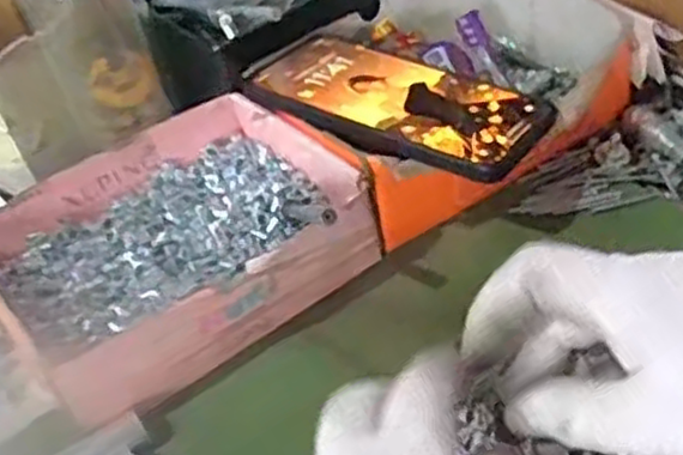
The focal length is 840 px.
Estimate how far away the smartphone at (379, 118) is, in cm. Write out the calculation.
Opposite edges: (255, 70), (529, 152)
Real size across the view ≈ 15.5 cm
Size in the image = sqrt((529 - 255)^2 + (152 - 70)^2) = 286 px
Distance from the camera = focal length * real size / size in the image = 840 * 15.5 / 286 = 45.5 cm
